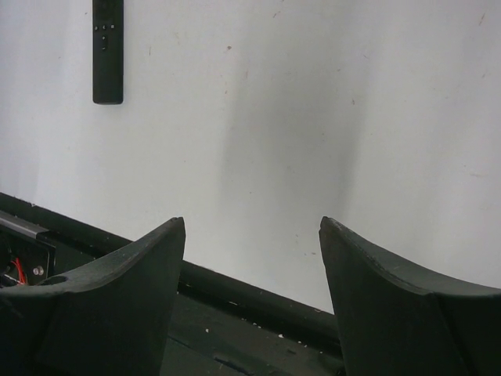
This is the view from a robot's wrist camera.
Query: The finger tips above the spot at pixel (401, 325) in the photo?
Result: Yes.
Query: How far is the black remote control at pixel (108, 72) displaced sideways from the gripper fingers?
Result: Just about 17.9cm to the left.
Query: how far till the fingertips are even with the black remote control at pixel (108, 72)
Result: The black remote control at pixel (108, 72): 27.0cm.
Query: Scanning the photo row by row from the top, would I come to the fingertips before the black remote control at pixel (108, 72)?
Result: No.
